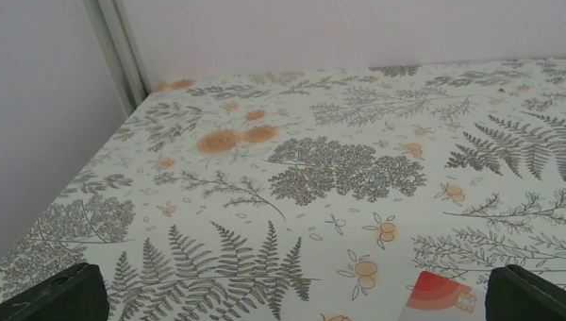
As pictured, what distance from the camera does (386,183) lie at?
307 mm

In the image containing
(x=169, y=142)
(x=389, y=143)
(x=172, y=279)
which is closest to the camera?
(x=172, y=279)

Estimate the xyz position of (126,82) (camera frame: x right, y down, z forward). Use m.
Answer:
(-0.197, -0.099, 0.514)

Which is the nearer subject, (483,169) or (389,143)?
(483,169)

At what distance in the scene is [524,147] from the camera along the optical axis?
319 mm

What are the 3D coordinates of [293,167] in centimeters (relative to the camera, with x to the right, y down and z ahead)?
(0.9, 0.6, 33.9)

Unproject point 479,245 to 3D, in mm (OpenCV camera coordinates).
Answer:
(120, 52, 249)

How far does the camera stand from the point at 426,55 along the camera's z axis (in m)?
0.46

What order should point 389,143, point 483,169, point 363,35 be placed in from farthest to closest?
point 363,35, point 389,143, point 483,169

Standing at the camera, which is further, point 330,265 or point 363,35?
point 363,35

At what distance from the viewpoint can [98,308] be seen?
9.6 cm

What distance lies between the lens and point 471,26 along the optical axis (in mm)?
436

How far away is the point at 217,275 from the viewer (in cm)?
26.0

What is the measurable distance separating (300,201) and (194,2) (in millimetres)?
289

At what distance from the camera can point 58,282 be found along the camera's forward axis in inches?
3.28

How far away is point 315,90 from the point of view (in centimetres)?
45.1

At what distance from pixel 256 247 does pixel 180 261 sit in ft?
0.17

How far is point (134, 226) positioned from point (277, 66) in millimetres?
272

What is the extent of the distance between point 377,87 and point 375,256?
0.23 m

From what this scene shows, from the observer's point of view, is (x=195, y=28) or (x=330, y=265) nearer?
(x=330, y=265)

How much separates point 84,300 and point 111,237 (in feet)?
0.75

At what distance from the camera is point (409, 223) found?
0.27 metres
